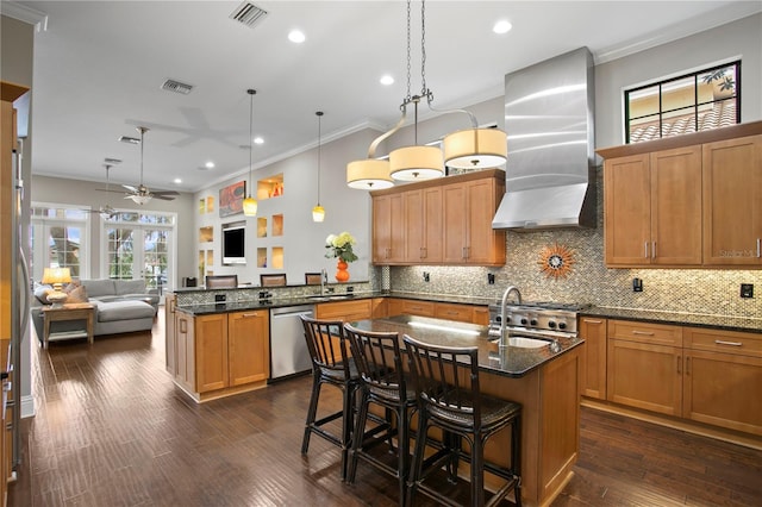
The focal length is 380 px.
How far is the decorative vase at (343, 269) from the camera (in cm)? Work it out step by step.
Edges: (343, 259), (340, 282)
Actual span ~ 33.2 cm
Span in pixels = sqrt((343 - 340)**2 + (282 - 259)**2) = 23 px
Depth = focal length * actual span / span in pixels = 380 * 33.2 / 23 = 548.5 cm
